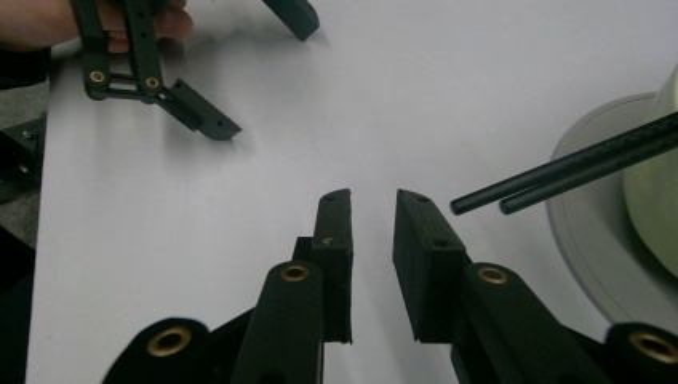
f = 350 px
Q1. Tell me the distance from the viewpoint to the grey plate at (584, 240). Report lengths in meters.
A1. 0.158 meters or so.

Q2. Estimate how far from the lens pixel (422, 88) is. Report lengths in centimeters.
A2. About 21.6 centimeters from the camera.

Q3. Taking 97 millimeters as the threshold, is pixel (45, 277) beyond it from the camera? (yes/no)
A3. yes

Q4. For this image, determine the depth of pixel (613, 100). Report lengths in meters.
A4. The camera is 0.201 meters from pixel (613, 100).

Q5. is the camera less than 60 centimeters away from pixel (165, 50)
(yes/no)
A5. yes

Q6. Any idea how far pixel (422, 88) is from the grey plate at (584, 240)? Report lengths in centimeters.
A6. They're about 12.0 centimeters apart.

